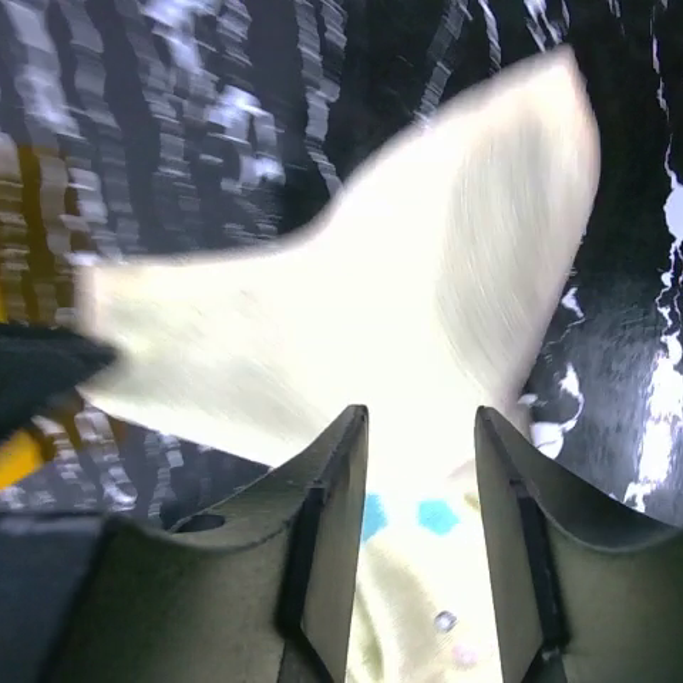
> Tool tip moves 5 cm along its heading. Still short of the cloth at (407, 305) afterwards? (Y/N)
Y.
